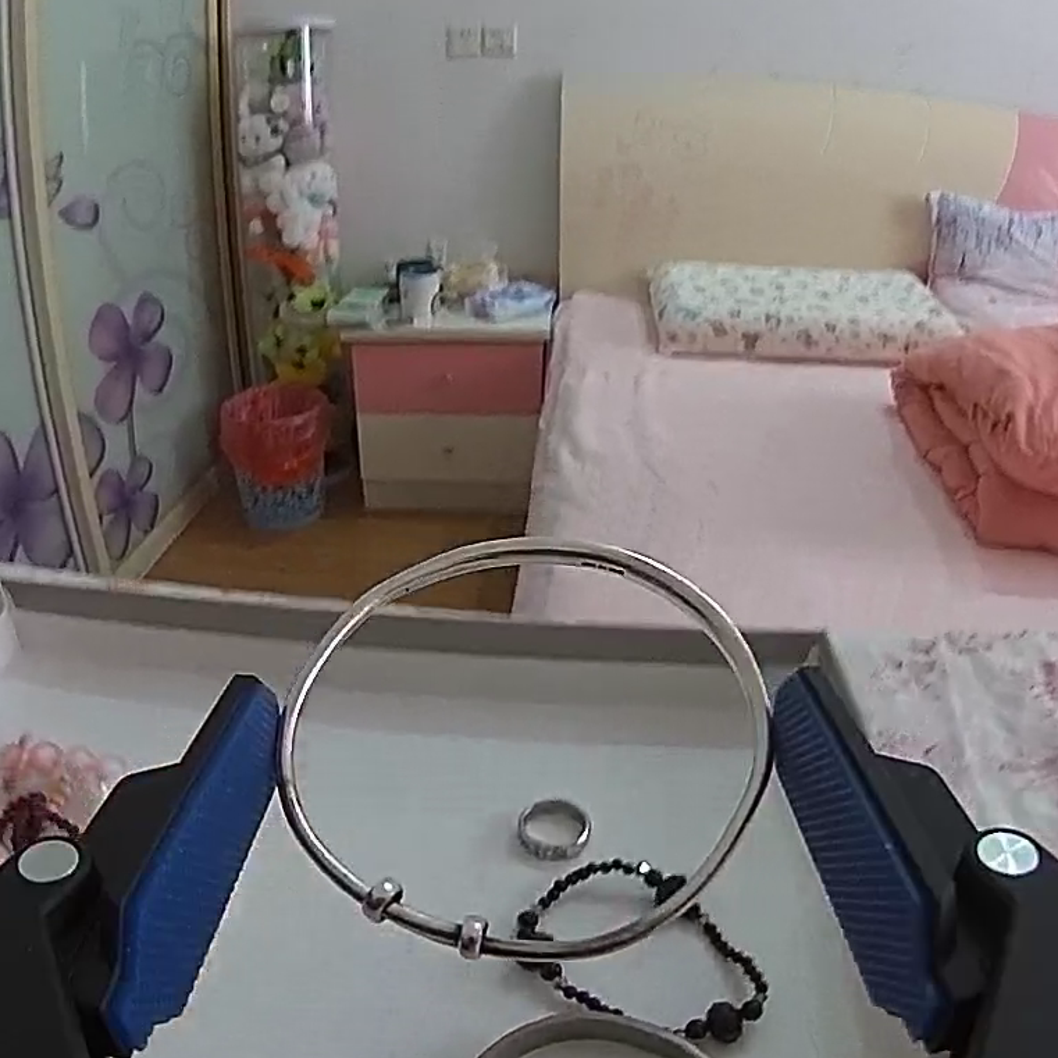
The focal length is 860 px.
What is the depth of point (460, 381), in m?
1.931
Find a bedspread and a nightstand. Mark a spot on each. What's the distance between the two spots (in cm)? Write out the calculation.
Bedspread: pixel (1044, 730), depth ≈ 27.3 cm
Nightstand: pixel (449, 398), depth ≈ 194.9 cm
Difference across the image ≈ 45.2 cm
Depth difference = 194.9 − 27.3 = 167.6 cm
Distance = √(difference across the image² + depth difference²) = √(45.2² + 167.6²) = 173.6 cm
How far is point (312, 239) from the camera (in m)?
2.012
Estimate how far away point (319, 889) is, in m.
0.222
